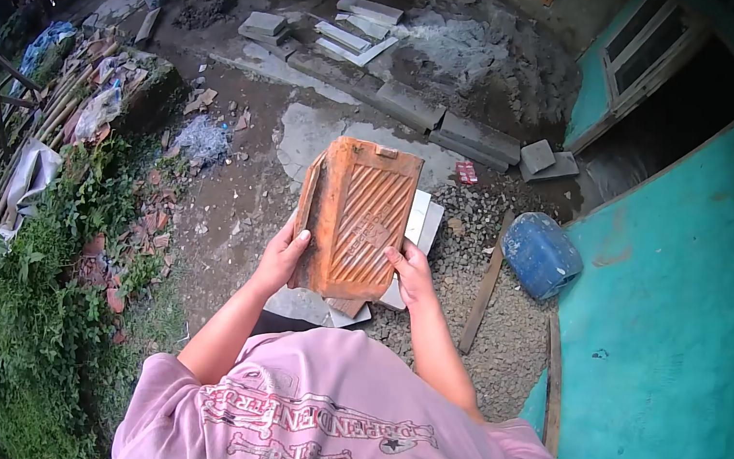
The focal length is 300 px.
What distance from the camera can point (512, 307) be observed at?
55.43 inches

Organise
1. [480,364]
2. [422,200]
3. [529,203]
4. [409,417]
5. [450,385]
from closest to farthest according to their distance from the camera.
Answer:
1. [409,417]
2. [450,385]
3. [480,364]
4. [422,200]
5. [529,203]

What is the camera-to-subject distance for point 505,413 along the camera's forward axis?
45.79 inches

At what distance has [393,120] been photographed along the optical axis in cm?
191.7

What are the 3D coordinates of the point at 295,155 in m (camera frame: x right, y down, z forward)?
(-0.450, -0.465, 1.804)

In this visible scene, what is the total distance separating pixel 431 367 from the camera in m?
0.499

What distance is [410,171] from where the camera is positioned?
1.755 feet

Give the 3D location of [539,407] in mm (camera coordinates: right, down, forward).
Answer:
(834, 880, 1087)

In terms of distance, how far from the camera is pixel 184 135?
1721mm

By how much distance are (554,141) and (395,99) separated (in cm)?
133.8

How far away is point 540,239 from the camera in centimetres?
128.3

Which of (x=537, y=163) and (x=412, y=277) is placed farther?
(x=537, y=163)

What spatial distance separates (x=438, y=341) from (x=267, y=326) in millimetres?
403

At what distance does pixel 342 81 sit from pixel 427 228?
1.214 m

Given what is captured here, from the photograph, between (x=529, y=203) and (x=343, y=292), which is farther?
(x=529, y=203)

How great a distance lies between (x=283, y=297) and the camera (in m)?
1.540

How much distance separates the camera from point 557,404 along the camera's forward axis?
0.866 meters

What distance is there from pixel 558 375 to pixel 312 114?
6.789ft

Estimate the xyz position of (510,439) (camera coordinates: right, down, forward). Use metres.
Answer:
(0.189, 0.284, 0.291)

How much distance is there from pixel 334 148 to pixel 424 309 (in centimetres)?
33.2

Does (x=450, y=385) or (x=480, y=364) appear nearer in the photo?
(x=450, y=385)

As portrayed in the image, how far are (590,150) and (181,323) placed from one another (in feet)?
10.502

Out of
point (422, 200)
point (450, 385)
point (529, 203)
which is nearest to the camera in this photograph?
point (450, 385)
